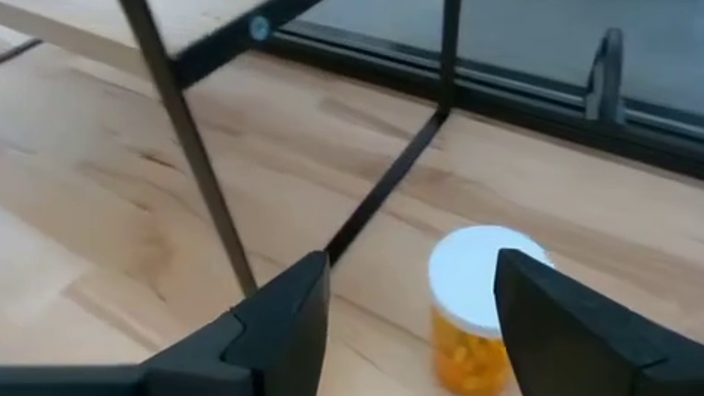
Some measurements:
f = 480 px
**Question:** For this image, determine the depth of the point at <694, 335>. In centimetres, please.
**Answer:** I'd estimate 21.6 cm.

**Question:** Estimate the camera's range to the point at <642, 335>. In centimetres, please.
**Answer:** Close to 6.6 cm.

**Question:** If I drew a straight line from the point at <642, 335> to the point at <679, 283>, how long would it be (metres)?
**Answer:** roughly 0.212 m

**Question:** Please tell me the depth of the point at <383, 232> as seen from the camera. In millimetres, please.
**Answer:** Estimated at 277 mm.

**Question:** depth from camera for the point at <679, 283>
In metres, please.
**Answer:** 0.236 m from the camera.

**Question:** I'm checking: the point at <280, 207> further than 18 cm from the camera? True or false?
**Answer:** true

